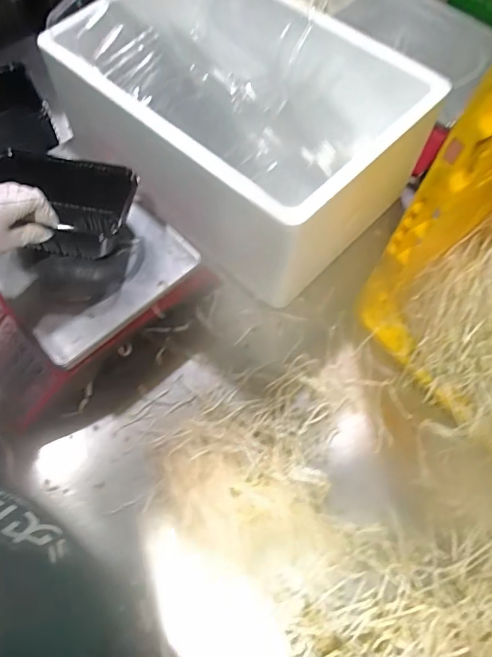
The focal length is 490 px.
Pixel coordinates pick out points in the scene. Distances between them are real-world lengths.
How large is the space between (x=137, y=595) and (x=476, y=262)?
55.4 cm

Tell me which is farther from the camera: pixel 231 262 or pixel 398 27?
pixel 398 27

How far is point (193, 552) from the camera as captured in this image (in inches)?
21.97

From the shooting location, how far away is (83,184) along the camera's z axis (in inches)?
24.29

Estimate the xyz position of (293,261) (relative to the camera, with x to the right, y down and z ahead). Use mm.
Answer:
(57, -82, 602)

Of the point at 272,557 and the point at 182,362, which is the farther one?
the point at 182,362

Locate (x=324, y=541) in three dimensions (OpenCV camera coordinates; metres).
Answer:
(0.089, 0.246, 0.574)

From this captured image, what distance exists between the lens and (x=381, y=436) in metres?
0.64

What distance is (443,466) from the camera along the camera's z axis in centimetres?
62.0

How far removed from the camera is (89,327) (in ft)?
1.87

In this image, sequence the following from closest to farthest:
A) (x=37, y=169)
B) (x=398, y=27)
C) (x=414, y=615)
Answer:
(x=414, y=615) < (x=37, y=169) < (x=398, y=27)

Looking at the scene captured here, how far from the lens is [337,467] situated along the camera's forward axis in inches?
24.39

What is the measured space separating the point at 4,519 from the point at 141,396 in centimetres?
32.0

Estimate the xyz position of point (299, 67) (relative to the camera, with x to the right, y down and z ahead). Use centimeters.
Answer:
(8.0, -39.5, 73.8)

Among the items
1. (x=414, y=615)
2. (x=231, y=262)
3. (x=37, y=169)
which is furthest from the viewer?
(x=231, y=262)

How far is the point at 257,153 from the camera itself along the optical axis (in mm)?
735

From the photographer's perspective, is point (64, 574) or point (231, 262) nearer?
point (64, 574)

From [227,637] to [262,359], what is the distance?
1.077ft

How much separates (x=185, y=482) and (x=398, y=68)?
1.972ft

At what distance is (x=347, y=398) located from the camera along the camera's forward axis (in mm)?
654

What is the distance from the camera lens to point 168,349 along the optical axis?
0.68 metres

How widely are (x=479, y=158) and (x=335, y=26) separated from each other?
1.263 feet

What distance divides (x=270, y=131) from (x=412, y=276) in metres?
0.34
